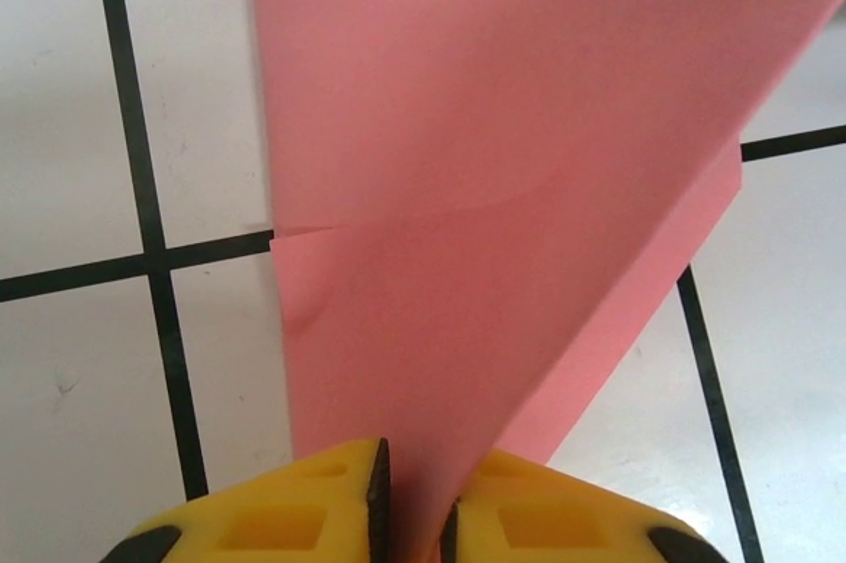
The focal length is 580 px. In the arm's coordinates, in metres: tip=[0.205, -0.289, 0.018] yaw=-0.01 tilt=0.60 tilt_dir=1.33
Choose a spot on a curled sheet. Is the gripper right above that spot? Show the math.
Curled sheet: at (513, 93)
Where the gripper would land: (405, 452)
Error right in the picture: about 0.022 m
Error up in the picture: about 0.068 m
Picture right, in the arm's axes = (cos(yaw), sin(yaw)) = (cos(-0.01), sin(-0.01)) = (1.000, -0.010)
Picture up, in the arm's axes = (-sin(yaw), cos(yaw)) = (0.010, 1.000)
Move = error right * picture right + error up * picture up = 0.022 * (1.000, -0.010) + 0.068 * (0.010, 1.000) = (0.023, 0.068) m
New position = tip + move = (0.205, -0.289) + (0.023, 0.068) = (0.228, -0.221) m
Length of the move = sqrt(0.023^2 + 0.068^2) = 0.072 m
Lined up (within 0.02 m)? 0.072 >= 0.02, so no
